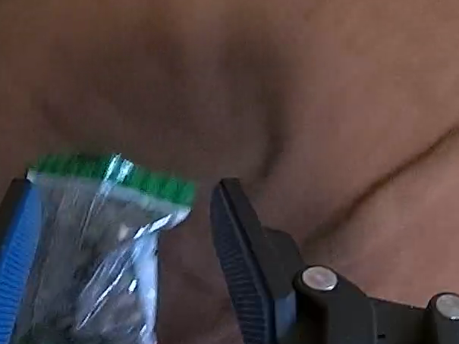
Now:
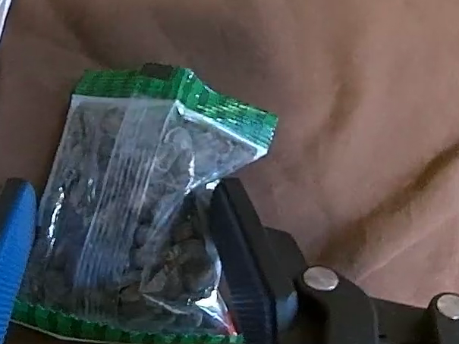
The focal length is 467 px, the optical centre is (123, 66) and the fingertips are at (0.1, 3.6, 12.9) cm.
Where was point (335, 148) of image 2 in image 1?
[265, 191]
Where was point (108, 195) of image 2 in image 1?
[53, 255]
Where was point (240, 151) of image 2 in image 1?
[159, 219]
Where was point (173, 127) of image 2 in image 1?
[100, 204]
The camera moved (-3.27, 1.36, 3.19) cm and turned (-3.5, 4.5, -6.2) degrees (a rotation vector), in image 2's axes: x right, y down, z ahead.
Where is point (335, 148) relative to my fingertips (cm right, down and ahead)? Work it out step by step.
Same point in image 1: (265, 191)
Lens distortion: too large to triangulate
Estimated depth: about 13.9 cm
Right of the camera: about 6.9 cm
Down from the camera: about 2.7 cm
From the fingertips = (right, down, depth) - fingertips = (6.9, 2.7, 13.9) - (0.1, 3.6, 12.9) = (6.8, -0.9, 1.0) cm
Between the fingers? no
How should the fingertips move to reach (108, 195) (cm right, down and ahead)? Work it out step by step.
Same point in image 1: (53, 255)
Lens distortion: large, but it has little effect on this depth
With the camera's turn undone = (53, 255) rotated by (3.5, -4.5, 6.2) degrees = (-1, 215)
Shift in x = -1 - 108 = -109 px
Pixels from centre = -1 - 123 = -124 px
Depth = (focal length * move right - pixels from centre * move ahead) / shift = (467 * (-3.27) - (-124) * 3.19) / (-109) = (-1527.09 - (-395.56)) / (-109) = -1131.53 / (-109) = 10.4 cm
Right of the camera = (x - centre x) * depth / focal length = (108 - 123) * 10.4 / 467 = -0.3 cm
Down from the camera = (y - centre y) * depth / focal length = (195 - 66) * 10.4 / 467 = 2.9 cm
From the fingertips = (right, down, depth) - fingertips = (-0.3, 2.9, 10.4) - (0.1, 3.6, 12.9) = (-0.4, -0.7, -2.5) cm
Between the fingers? maybe
